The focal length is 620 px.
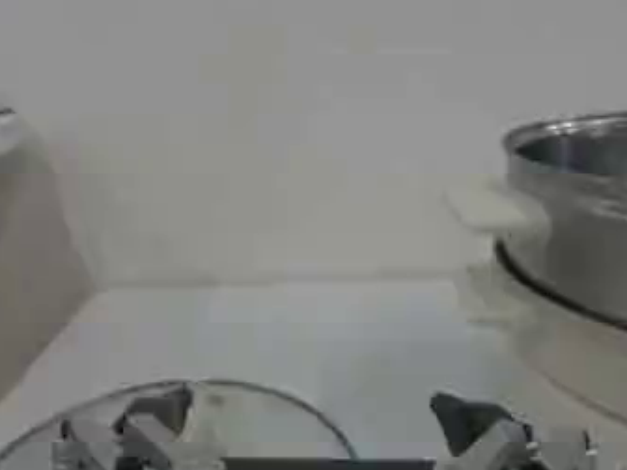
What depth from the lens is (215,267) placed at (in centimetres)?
77.7

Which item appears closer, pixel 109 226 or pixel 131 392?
pixel 131 392

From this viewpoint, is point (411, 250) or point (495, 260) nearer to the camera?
point (495, 260)

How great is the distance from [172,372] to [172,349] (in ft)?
0.155

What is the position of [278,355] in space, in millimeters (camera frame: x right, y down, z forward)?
(-34, 117, 597)

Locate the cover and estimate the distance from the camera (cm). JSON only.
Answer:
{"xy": [252, 426], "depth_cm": 48.6}

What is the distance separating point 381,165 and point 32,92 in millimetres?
427

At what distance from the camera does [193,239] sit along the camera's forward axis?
0.772 metres

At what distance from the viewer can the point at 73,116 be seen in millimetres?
736

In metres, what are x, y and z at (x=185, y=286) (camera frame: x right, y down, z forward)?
(-0.163, 0.065, 0.776)

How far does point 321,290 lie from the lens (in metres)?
0.747

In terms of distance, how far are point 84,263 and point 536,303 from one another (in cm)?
59.6

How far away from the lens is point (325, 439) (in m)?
0.466

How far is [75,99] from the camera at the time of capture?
73.2cm

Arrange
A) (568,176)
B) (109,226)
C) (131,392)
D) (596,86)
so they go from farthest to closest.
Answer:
(109,226) → (596,86) → (131,392) → (568,176)

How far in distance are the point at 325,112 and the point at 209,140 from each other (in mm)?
142

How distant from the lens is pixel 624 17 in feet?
2.252

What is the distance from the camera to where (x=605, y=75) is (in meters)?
0.704
